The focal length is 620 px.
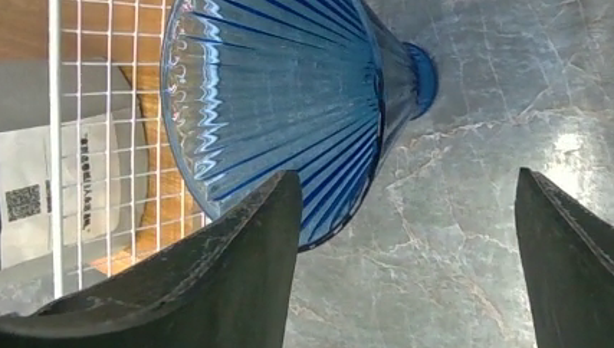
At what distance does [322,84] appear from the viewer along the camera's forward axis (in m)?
0.199

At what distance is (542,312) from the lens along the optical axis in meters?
0.119

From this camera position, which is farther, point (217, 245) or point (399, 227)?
point (399, 227)

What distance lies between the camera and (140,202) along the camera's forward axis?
352mm

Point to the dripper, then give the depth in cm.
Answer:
(271, 75), 20.5 cm

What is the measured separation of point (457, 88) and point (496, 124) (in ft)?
0.069

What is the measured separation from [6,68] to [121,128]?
5.8cm

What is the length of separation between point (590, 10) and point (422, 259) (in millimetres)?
120

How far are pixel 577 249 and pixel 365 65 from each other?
111mm

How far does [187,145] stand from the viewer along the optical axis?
0.214m

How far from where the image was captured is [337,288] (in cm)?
29.0

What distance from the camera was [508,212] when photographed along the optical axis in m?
0.224

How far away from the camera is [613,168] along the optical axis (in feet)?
0.637

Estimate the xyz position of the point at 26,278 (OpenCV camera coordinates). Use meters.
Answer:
(-0.131, 0.049, 0.329)

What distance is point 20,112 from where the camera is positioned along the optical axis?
0.300 m

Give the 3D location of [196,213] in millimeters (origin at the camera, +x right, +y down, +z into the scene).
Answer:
(-54, 19, 333)

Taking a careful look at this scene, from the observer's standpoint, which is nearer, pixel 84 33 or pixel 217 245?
pixel 217 245

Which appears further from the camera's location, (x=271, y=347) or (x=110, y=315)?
(x=271, y=347)
